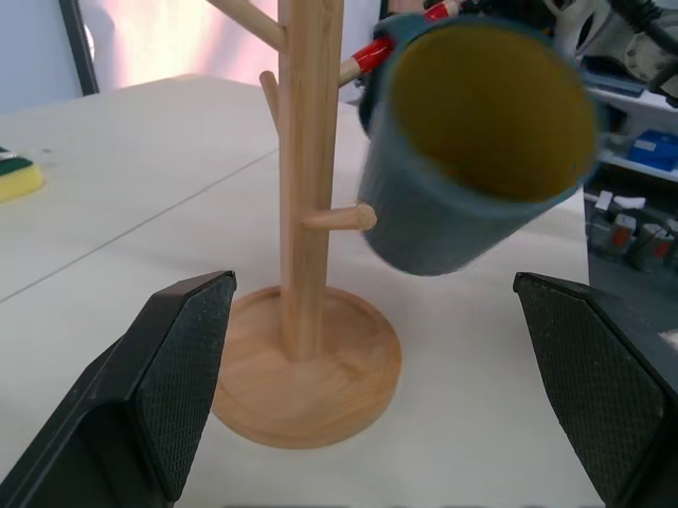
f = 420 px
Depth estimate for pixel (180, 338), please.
Approximately 71 millimetres.
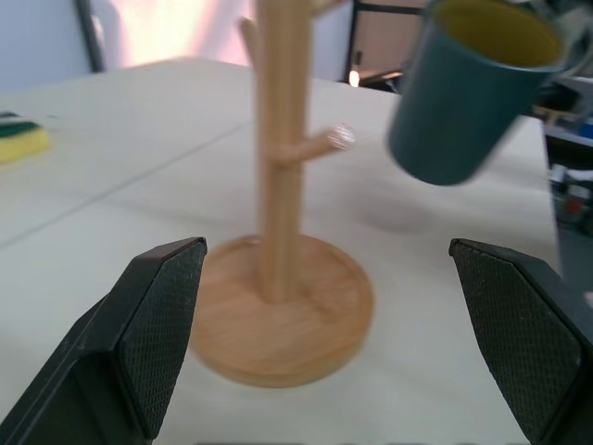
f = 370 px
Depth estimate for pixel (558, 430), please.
Approximately 62 millimetres.
